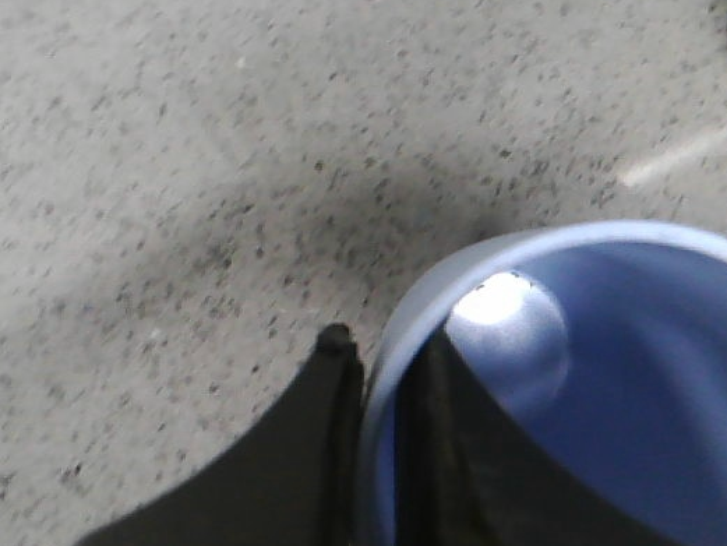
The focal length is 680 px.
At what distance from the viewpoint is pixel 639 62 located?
0.222m

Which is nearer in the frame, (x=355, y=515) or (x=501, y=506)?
(x=501, y=506)

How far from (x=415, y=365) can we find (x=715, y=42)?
182 millimetres

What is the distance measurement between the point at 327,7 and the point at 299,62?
2.1 cm

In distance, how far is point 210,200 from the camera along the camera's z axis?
220mm

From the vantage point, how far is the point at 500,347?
208mm

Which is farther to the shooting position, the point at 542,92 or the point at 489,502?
the point at 542,92

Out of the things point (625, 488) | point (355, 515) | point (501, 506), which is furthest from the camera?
point (625, 488)

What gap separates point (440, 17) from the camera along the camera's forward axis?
223 mm

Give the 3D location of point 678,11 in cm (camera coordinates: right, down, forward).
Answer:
(10.6, -8.8, 22.3)

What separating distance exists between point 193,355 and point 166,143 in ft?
0.223

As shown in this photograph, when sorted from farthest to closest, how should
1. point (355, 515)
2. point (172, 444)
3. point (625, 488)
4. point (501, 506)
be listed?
1. point (172, 444)
2. point (625, 488)
3. point (355, 515)
4. point (501, 506)

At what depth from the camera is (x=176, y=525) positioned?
64mm

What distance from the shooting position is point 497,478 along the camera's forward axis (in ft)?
0.247

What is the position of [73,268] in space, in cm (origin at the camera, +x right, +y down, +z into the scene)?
(-9.0, -0.2, 21.9)

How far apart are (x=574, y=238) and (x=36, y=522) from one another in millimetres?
187

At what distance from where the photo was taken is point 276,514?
0.066 metres

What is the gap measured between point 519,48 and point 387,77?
0.046 meters

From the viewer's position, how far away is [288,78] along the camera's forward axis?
222 mm

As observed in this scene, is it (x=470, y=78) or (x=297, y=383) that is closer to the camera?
(x=297, y=383)

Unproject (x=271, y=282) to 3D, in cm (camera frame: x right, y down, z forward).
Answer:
(-2.9, 0.3, 21.9)

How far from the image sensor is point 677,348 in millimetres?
150

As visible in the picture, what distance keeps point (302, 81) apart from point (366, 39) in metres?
0.026
